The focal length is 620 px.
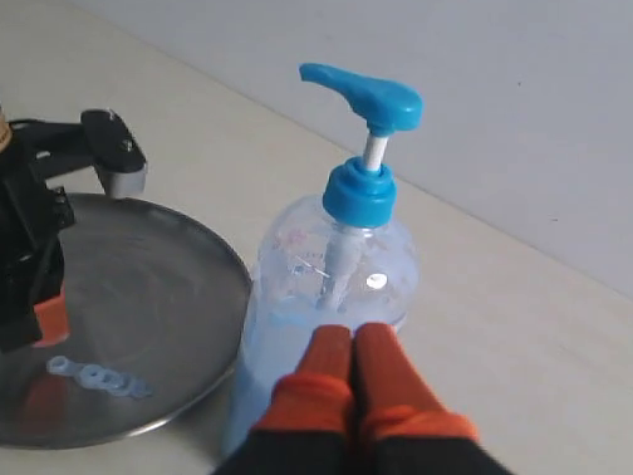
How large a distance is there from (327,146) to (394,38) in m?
0.17

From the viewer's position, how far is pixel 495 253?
26.02 inches

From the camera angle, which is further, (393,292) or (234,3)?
(234,3)

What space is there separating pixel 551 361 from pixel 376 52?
0.36 meters

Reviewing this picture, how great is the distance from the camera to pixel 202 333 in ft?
1.60

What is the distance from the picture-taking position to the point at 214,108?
0.78m

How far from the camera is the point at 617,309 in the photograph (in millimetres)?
627

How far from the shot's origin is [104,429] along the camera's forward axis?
410 mm

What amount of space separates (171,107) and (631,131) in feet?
1.68

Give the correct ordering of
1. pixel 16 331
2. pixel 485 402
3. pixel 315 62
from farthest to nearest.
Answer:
pixel 315 62 → pixel 485 402 → pixel 16 331

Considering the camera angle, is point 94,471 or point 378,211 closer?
point 378,211

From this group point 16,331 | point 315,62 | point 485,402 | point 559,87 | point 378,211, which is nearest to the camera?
point 378,211

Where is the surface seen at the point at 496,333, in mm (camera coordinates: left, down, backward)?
(-163, 87, -560)

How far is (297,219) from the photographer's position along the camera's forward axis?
0.33 metres

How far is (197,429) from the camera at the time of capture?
0.43m

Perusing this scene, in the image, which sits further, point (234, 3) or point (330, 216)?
point (234, 3)

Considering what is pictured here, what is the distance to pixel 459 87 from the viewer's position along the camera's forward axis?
25.01 inches

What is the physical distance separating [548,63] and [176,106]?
43.6 cm

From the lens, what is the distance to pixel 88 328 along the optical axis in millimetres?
470

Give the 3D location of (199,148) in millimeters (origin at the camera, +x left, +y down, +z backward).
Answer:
(132, -100, -699)

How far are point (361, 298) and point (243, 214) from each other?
13.04 inches

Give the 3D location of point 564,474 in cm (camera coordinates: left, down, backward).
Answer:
(-18.0, 17.1, -45.7)

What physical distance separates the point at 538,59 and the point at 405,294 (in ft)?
1.19
